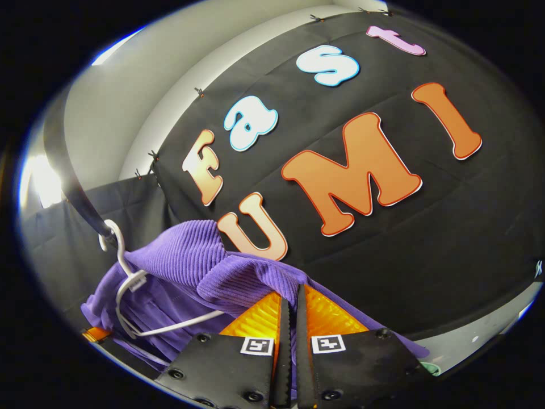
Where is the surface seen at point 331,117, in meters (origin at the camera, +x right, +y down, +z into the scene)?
(0.190, -0.329, 0.518)

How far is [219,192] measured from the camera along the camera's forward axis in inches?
31.97

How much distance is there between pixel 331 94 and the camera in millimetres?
496

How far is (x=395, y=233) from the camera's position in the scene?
50.4cm

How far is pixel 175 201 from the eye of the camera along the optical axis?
3.314ft

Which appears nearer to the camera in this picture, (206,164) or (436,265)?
(436,265)

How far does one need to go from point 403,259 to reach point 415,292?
224 mm

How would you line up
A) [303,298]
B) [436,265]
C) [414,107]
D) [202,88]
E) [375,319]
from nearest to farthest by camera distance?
1. [303,298]
2. [414,107]
3. [436,265]
4. [375,319]
5. [202,88]

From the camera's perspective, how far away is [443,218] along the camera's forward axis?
1.338 feet

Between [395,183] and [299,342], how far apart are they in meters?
0.573

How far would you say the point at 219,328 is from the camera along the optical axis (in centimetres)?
16.8

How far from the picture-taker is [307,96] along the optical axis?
1.778 feet

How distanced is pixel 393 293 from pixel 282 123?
2.954ft

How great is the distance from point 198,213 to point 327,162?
71.2cm

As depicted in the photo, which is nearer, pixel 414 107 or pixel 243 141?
pixel 414 107

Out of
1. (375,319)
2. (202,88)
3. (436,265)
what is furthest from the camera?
(202,88)

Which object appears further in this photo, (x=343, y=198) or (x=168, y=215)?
(x=168, y=215)

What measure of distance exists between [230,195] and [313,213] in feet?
1.228

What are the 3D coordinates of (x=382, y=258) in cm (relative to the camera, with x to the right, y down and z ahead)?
(39.2, 22.0, 54.2)

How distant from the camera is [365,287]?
1.952 ft

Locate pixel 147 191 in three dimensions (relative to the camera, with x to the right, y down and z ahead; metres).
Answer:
(-0.816, -0.103, 0.982)

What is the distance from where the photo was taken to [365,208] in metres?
0.531

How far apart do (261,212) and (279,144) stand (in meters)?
0.302
